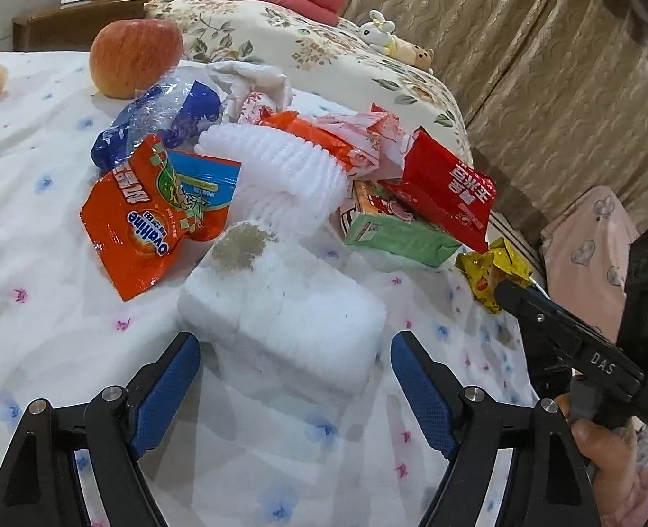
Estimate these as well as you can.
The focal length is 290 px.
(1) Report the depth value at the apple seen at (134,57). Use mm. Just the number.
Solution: 155
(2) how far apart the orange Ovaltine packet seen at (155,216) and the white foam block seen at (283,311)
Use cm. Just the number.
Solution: 7.1
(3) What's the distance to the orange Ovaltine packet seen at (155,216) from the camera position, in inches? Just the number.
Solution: 4.4
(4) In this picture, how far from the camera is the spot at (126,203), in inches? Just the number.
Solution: 4.1
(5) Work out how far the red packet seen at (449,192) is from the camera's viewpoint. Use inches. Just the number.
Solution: 6.1
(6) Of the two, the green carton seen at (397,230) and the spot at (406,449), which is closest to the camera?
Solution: spot at (406,449)
